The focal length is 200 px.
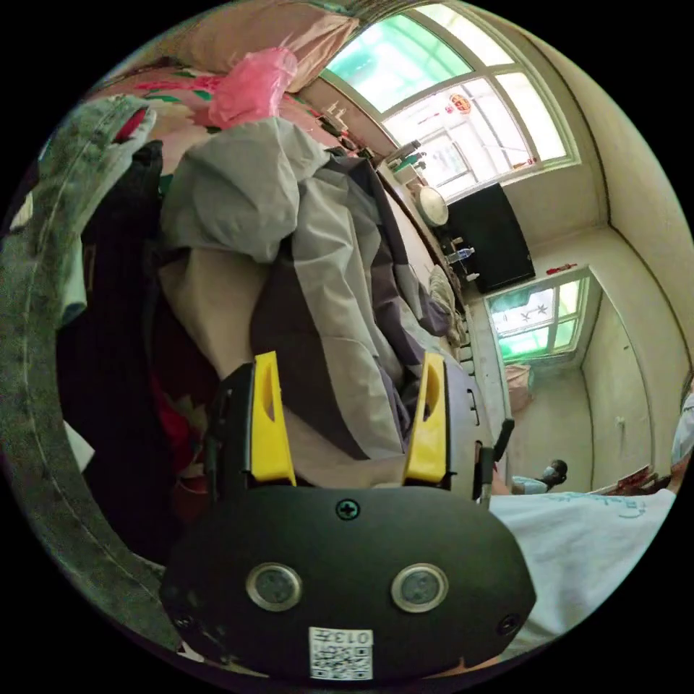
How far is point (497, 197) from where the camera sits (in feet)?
3.396

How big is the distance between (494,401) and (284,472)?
4.749 feet

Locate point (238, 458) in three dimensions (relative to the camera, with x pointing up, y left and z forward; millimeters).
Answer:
(-39, 41, 61)

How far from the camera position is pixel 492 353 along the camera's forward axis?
1.283m

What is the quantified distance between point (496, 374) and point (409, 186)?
1541 millimetres

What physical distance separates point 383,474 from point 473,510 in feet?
1.077

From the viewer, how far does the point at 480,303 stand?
153.4cm

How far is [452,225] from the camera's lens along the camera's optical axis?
4.371 ft

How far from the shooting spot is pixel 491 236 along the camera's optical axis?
4.062 feet

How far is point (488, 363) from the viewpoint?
4.133 feet

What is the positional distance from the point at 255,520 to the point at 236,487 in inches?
0.68

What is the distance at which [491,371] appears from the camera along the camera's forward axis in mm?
1222

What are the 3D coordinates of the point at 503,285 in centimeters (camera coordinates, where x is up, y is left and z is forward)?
(57.3, -131.3, 140.3)

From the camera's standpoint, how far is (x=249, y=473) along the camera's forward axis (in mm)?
59

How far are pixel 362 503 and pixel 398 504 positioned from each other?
10mm

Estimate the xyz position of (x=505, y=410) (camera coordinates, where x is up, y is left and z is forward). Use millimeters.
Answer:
(-375, -988, 1045)

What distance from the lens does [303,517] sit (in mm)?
43
